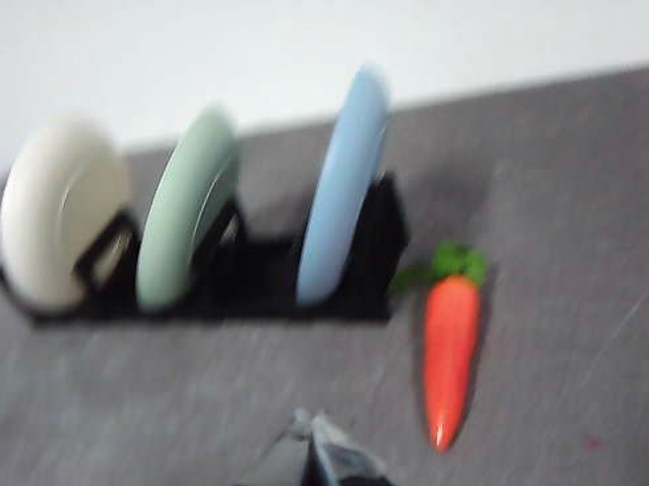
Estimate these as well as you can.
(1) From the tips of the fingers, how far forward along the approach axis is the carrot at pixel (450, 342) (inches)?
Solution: About 10.9 inches along the axis.
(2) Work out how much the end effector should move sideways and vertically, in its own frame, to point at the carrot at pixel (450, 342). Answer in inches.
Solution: The gripper should go 3.9 inches to the right and 3.9 inches down.
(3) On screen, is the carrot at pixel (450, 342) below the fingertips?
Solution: No.
